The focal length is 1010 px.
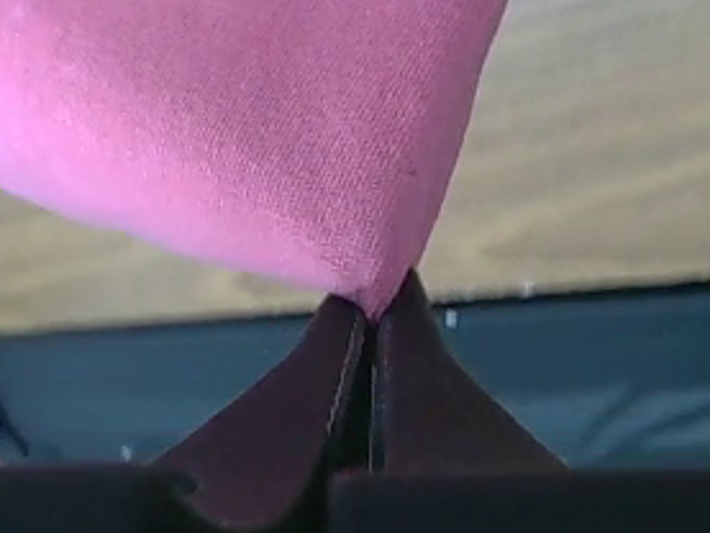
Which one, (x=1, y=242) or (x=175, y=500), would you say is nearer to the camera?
(x=175, y=500)

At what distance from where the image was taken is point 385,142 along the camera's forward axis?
135 mm

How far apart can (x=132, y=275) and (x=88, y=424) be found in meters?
0.148

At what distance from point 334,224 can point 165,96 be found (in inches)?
1.25

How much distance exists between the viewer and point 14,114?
0.154 meters

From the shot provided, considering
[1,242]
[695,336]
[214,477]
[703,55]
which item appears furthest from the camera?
[1,242]

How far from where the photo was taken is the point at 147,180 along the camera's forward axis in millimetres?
146

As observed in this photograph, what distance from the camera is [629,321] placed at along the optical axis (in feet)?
0.984

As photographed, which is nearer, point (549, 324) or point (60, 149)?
point (60, 149)

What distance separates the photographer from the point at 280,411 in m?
0.094

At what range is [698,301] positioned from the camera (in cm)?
28.3

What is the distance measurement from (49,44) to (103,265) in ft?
0.863

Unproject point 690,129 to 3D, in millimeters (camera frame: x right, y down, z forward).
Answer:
(82, -33, 240)

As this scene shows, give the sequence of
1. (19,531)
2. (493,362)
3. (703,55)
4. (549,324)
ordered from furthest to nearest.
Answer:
(493,362)
(549,324)
(703,55)
(19,531)

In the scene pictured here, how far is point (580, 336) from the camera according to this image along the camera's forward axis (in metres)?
0.315

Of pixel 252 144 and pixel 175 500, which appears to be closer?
pixel 175 500

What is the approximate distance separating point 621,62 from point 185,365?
0.256 metres

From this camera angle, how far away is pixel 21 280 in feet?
1.455

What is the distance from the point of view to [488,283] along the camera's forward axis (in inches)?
12.42

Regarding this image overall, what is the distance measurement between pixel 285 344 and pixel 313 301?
0.034m

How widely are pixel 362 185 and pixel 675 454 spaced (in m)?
0.237

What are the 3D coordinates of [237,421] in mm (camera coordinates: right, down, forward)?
(-10, 14, 93)

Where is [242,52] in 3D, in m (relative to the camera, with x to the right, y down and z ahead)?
(-0.016, -0.030, 0.142)
